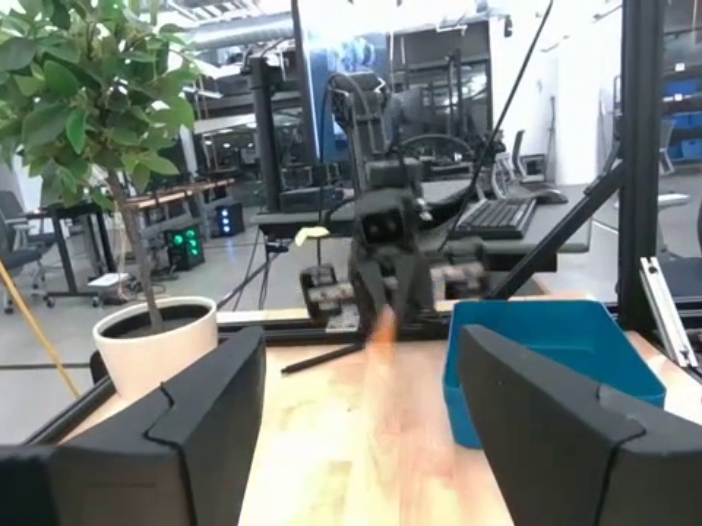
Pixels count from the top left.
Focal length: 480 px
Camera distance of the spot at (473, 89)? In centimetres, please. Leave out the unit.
431

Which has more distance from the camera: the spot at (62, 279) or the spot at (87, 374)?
spot at (62, 279)

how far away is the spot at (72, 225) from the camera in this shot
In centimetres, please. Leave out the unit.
496

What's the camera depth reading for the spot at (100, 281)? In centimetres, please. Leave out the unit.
433

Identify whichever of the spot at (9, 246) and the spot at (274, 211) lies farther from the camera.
spot at (9, 246)

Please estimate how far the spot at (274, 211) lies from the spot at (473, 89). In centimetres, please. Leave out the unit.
361

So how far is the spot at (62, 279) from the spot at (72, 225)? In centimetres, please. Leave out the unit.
60

